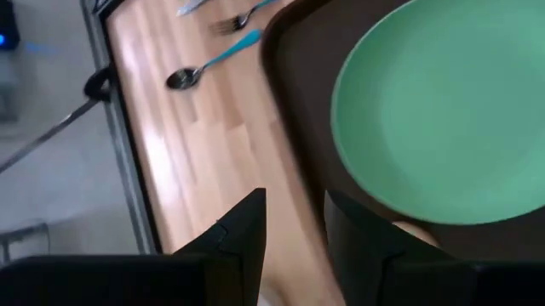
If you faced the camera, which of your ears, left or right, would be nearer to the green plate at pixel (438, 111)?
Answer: left
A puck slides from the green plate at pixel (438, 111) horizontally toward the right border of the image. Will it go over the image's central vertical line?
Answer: no
